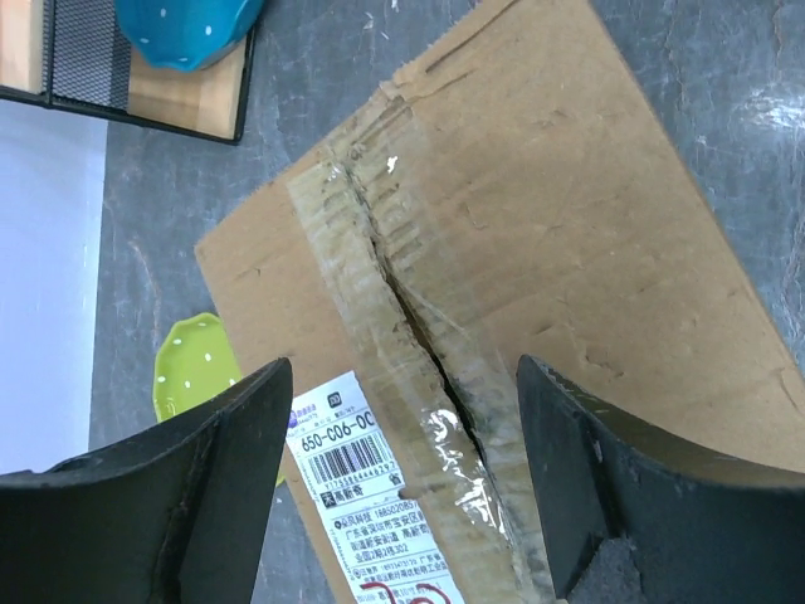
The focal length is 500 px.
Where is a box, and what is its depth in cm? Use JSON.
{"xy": [505, 208], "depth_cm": 14.9}
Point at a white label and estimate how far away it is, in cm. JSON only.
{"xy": [390, 556], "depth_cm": 18.8}
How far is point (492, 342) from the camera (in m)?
0.156
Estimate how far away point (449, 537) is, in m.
0.175
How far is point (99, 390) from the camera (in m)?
0.629
